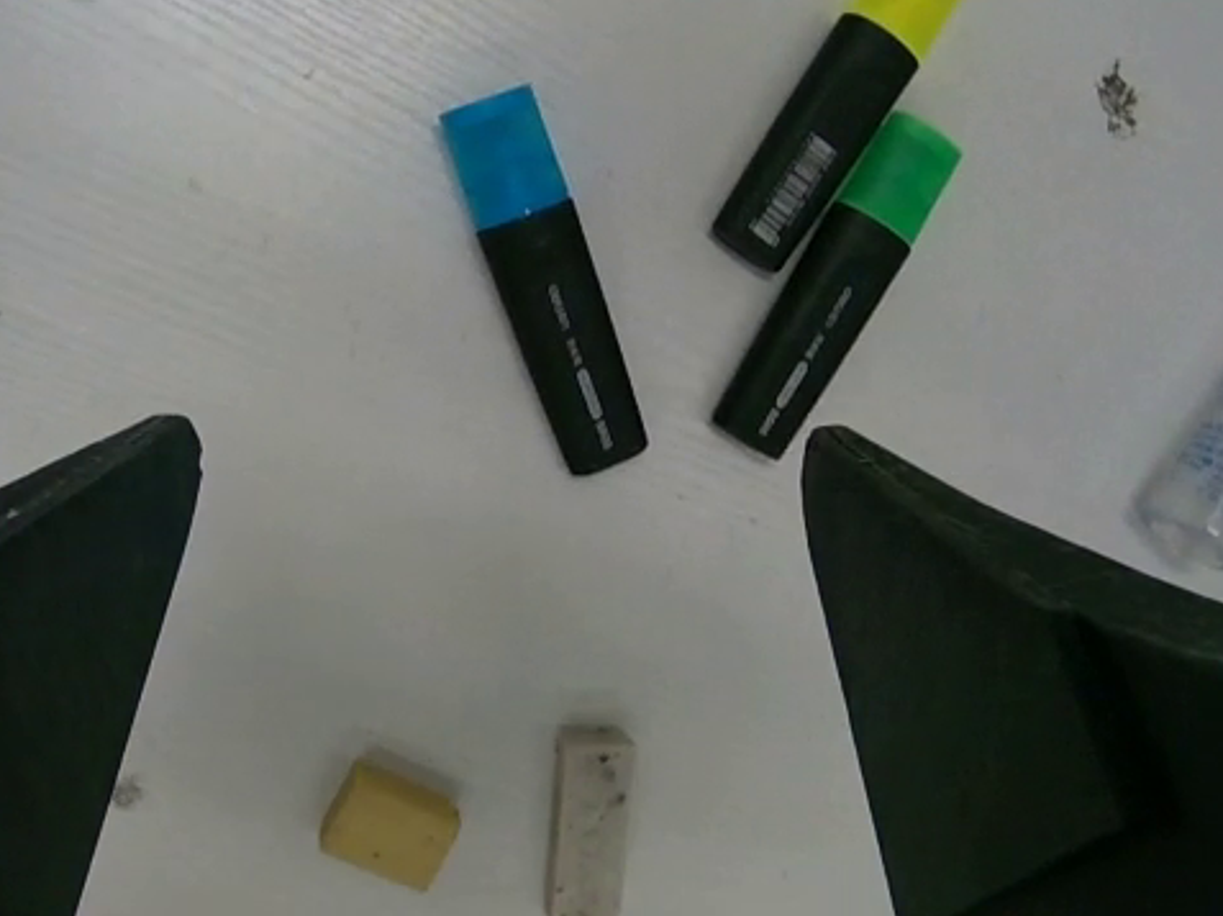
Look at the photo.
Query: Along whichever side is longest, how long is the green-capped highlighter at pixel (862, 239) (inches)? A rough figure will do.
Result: Approx. 4 in.
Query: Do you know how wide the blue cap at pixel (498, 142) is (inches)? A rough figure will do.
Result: Approx. 1 in.
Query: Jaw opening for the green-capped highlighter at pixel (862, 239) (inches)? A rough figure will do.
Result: Approx. 1 in.
